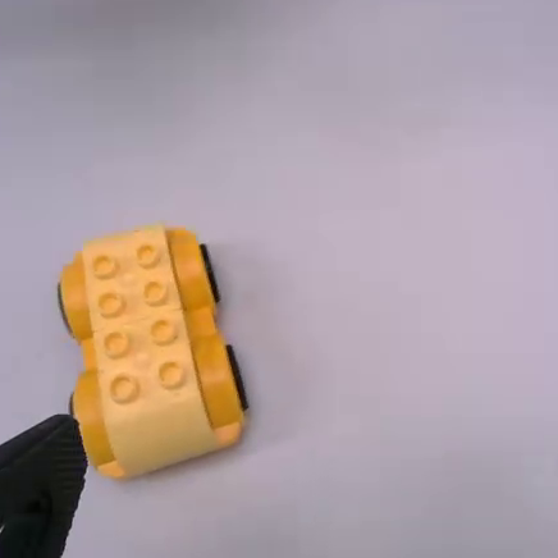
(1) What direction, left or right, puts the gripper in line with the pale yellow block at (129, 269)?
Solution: left
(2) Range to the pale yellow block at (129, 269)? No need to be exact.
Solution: 189 mm
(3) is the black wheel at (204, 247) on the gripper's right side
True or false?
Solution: false
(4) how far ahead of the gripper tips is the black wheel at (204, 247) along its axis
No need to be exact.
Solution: 127 mm
